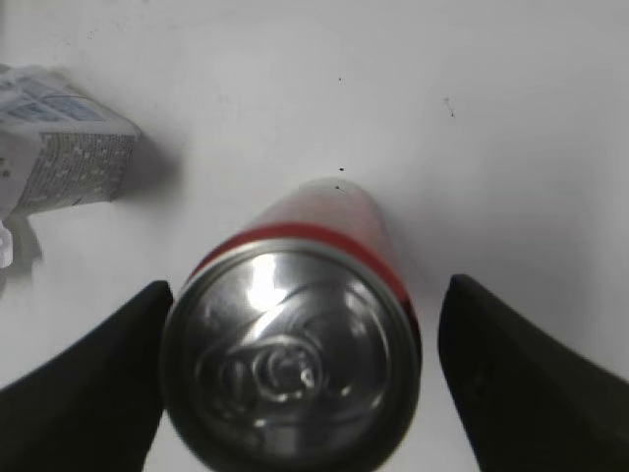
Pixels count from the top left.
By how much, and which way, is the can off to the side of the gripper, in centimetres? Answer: left 0.4
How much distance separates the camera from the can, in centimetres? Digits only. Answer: 8.9
